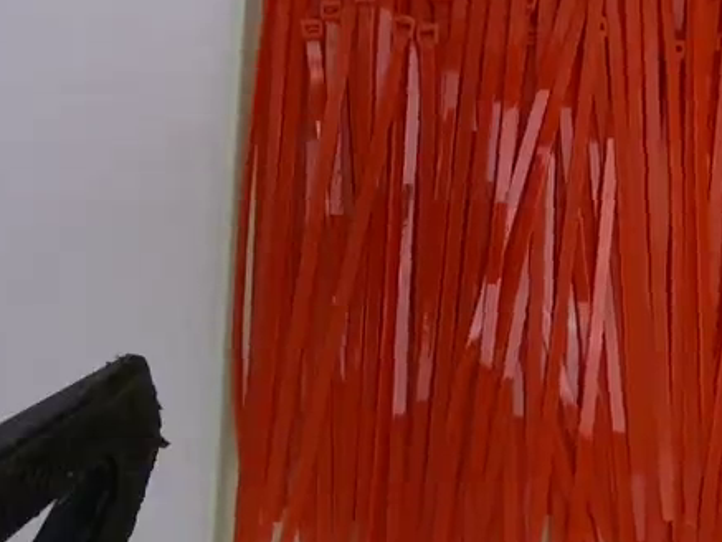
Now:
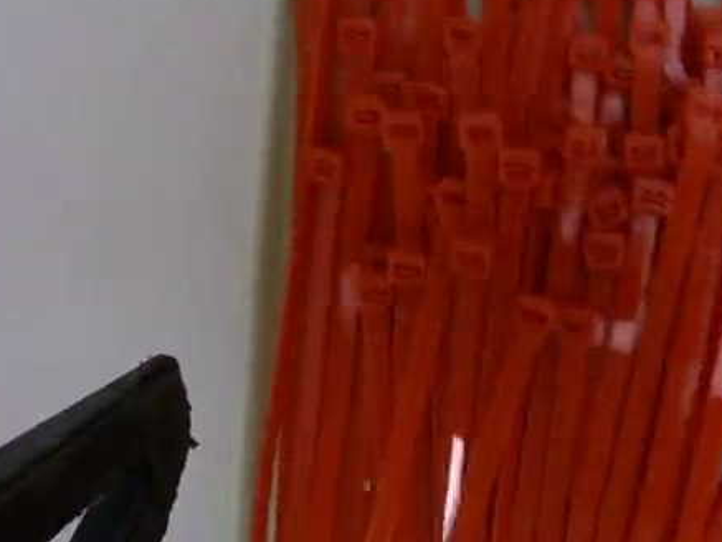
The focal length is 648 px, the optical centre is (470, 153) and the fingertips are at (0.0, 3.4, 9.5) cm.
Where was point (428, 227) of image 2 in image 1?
out of view
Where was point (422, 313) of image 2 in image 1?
[340, 31]
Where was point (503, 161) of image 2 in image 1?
out of view
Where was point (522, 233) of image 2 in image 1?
out of view
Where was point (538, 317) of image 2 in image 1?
[406, 24]
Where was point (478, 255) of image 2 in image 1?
out of view
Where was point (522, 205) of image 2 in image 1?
out of view
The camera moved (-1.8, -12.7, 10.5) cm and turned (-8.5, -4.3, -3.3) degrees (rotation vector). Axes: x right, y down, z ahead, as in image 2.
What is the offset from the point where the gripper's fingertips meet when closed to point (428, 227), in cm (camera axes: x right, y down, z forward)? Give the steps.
Match in image 1: out of view, so can't triangulate
Depth ~ 15.2 cm
Right of the camera = (x - centre x) * depth / focal length = (428 - 470) * 15.2 / 648 = -1.0 cm
Down from the camera = (y - centre y) * depth / focal length = (227 - 153) * 15.2 / 648 = 1.7 cm
From the fingertips = (right, down, depth) - fingertips = (-1.0, 1.7, 15.2) - (0.0, 3.4, 9.5) = (-1.0, -1.7, 5.7) cm
Between the fingers? no
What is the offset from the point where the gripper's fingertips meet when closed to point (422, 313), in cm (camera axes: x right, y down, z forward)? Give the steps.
Match in image 1: (340, 31)
Lens distortion: small
With the camera's turn undone = (340, 31) rotated by (8.5, 4.3, 3.3) degrees = (396, -76)
Shift in y = -76 - 313 = -389 px
Pixels from centre = -76 - 153 = -229 px
Depth = (focal length * move down - pixels from centre * move ahead) / shift = (648 * (-12.7) - (-229) * 10.5) / (-389) = (-8229.6 - (-2404.5)) / (-389) = -5825.1 / (-389) = 15.0 cm
Right of the camera = (x - centre x) * depth / focal length = (422 - 470) * 15.0 / 648 = -1.1 cm
Down from the camera = (y - centre y) * depth / focal length = (313 - 153) * 15.0 / 648 = 3.7 cm
From the fingertips = (right, down, depth) - fingertips = (-1.1, 3.7, 15.0) - (0.0, 3.4, 9.5) = (-1.1, 0.3, 5.5) cm
Between the fingers? no
